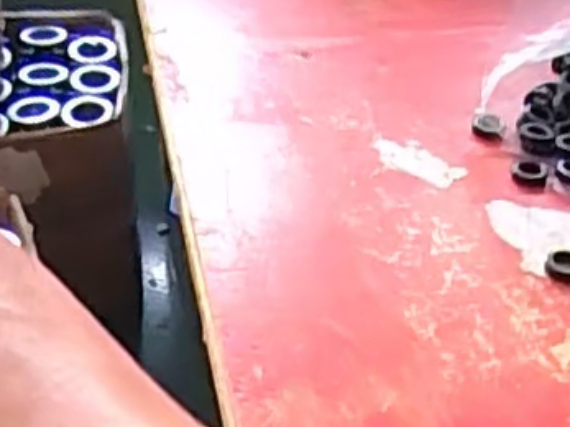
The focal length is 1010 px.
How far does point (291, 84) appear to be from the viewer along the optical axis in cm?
64.5

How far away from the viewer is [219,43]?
27.37 inches

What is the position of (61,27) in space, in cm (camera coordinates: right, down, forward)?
(-35.0, -29.3, 161.6)

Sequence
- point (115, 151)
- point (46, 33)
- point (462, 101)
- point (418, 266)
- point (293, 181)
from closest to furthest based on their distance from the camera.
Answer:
point (418, 266) < point (293, 181) < point (462, 101) < point (115, 151) < point (46, 33)

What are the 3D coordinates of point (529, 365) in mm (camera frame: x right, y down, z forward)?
(111, 69, 451)

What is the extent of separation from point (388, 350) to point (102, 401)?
0.27m

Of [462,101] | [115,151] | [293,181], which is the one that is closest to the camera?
[293,181]

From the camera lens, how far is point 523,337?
466 millimetres

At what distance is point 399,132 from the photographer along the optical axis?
599 mm

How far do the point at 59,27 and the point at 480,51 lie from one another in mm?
1071

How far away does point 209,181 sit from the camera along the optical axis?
0.56 metres

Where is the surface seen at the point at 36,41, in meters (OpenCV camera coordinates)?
(-0.388, -0.270, 1.617)

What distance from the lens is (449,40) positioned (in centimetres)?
69.4

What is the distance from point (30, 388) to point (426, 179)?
0.38m

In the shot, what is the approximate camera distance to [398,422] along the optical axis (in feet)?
1.42

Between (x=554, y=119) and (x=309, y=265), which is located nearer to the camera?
(x=309, y=265)

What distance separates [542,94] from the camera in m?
0.61

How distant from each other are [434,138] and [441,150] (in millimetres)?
15

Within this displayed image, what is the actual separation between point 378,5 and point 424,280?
30.7 cm

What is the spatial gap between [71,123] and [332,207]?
0.96m

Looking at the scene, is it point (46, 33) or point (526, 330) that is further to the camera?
point (46, 33)

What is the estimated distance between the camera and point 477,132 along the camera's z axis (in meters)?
0.61

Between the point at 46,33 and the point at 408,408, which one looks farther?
the point at 46,33
